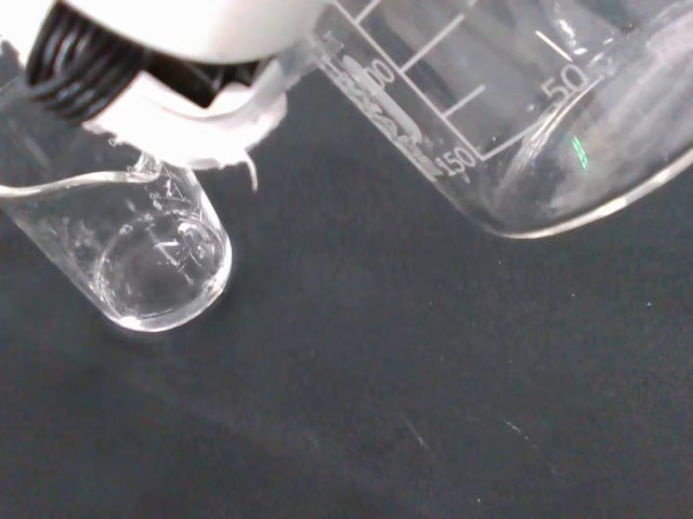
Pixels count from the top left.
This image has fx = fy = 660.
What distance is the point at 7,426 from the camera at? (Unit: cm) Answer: 27.3 centimetres
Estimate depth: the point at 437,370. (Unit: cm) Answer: 25.8 centimetres
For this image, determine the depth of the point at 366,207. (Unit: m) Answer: 0.309 metres
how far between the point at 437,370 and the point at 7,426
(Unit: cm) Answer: 17.7 centimetres
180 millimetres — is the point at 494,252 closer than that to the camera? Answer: no
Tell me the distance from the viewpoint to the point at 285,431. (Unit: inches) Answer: 10.0 inches
